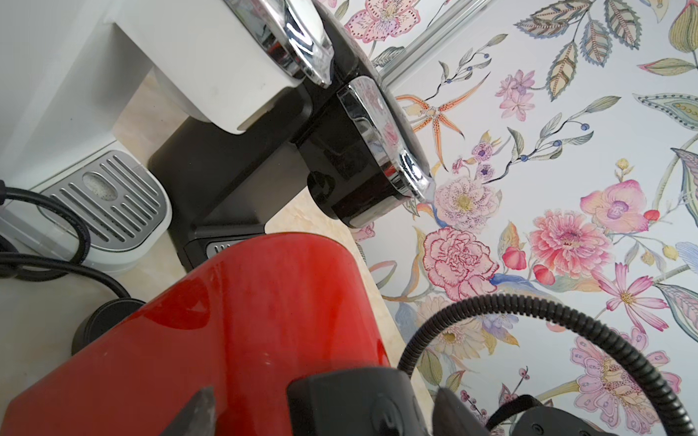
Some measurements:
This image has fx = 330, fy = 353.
Operator: Pick the nearer of pixel (627, 83) and pixel (352, 421).
Robot: Pixel (352, 421).
Operator: Pick the nearer of pixel (598, 419) and pixel (202, 254).
Robot: Pixel (202, 254).
Operator: Pick the nearer of pixel (84, 61) and pixel (628, 180).
Robot: Pixel (84, 61).
Operator: For this image, is pixel (357, 3) less than 33 centimeters away from the camera? True or false?
Robot: False.
